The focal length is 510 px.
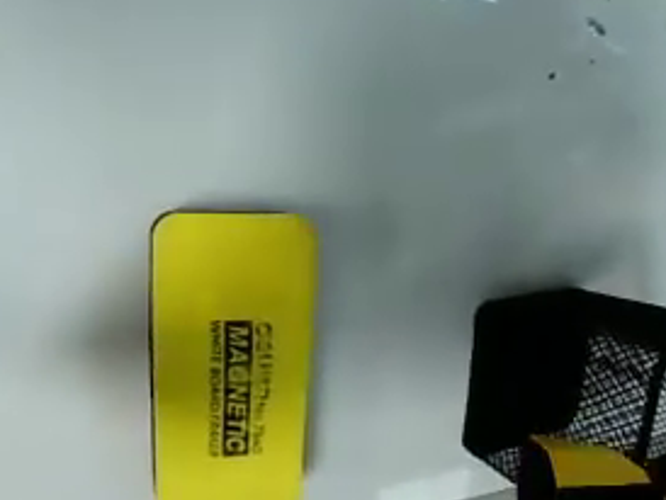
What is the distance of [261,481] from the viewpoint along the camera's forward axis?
15.9 cm

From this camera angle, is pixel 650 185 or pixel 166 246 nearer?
pixel 166 246

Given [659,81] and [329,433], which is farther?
[659,81]

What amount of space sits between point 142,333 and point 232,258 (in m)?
0.047

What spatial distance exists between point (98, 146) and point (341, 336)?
111 millimetres

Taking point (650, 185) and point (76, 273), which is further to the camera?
point (650, 185)

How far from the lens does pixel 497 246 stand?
0.215 meters

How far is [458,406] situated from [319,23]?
0.553 feet

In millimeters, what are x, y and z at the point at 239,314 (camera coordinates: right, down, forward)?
(-28, 19, 151)

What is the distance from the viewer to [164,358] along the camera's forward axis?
145 millimetres

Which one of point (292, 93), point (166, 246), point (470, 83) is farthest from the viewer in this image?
point (470, 83)

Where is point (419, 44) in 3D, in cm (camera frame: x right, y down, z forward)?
(3.7, -8.2, 19.4)

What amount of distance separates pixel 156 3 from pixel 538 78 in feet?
0.560

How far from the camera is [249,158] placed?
0.568 feet

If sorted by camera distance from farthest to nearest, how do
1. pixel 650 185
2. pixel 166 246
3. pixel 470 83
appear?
pixel 650 185 → pixel 470 83 → pixel 166 246

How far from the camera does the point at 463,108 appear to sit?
8.02 inches

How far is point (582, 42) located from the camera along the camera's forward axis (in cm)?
23.1

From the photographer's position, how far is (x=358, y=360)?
0.195 metres

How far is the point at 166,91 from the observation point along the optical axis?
161 millimetres

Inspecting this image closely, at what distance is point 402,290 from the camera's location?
199mm

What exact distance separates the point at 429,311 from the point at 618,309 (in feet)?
0.282

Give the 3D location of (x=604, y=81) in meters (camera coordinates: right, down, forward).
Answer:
(0.150, -0.086, 0.238)
